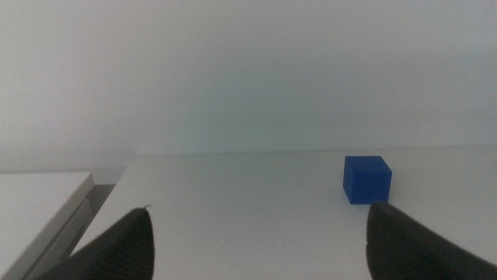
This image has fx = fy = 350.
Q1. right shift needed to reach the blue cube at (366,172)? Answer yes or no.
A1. Yes

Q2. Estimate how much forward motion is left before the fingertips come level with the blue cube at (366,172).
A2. 31.3 cm

